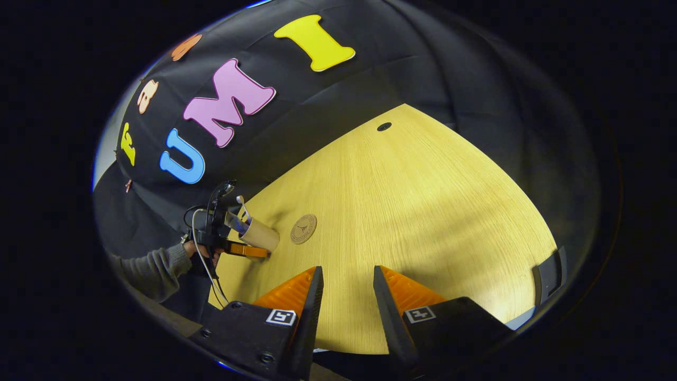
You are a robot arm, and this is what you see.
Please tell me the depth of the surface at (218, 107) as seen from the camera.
0.456 m
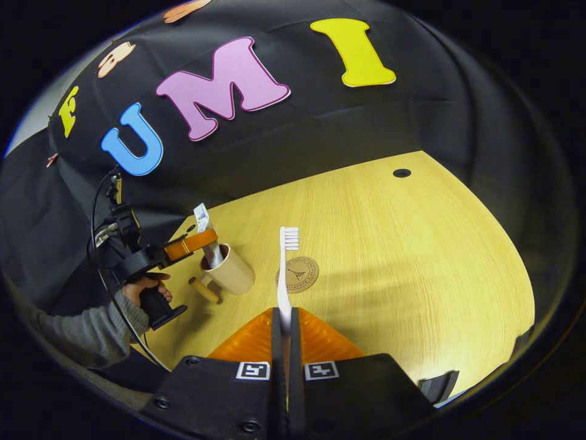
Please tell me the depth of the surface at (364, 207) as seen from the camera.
0.443 m
